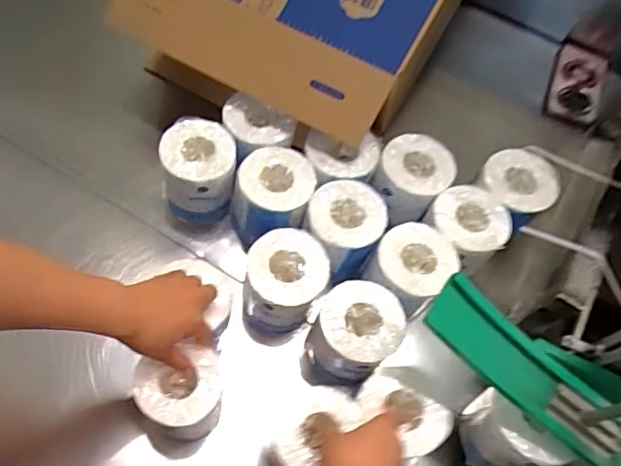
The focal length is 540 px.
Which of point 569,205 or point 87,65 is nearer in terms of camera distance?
point 569,205

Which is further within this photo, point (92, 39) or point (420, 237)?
point (92, 39)

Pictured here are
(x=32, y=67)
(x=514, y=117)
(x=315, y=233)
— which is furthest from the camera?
(x=32, y=67)

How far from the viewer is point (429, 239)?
707 millimetres

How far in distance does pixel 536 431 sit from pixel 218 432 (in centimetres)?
56.4

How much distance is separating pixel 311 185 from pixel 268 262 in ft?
0.410

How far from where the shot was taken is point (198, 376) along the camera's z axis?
1.896ft

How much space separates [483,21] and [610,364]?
79.3 cm

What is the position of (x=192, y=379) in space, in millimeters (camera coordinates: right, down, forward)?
(-133, 164, 581)

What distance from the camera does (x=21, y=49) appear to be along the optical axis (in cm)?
117.0

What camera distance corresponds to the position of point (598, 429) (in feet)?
1.816

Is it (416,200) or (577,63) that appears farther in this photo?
(577,63)

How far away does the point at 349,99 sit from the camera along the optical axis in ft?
2.370

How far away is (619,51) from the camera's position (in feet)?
3.558

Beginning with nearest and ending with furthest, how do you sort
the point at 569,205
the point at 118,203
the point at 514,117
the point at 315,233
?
the point at 315,233
the point at 118,203
the point at 569,205
the point at 514,117

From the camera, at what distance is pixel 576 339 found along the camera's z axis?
66.9 cm

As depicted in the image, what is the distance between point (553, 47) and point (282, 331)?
0.846 meters

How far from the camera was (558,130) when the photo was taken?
3.297ft

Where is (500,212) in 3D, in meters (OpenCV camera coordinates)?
(0.243, -0.023, 0.749)

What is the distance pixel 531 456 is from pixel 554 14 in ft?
2.868

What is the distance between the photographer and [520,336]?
0.568m

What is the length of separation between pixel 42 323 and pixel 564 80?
0.962 m

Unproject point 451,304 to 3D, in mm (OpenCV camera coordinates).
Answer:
(134, 71, 540)
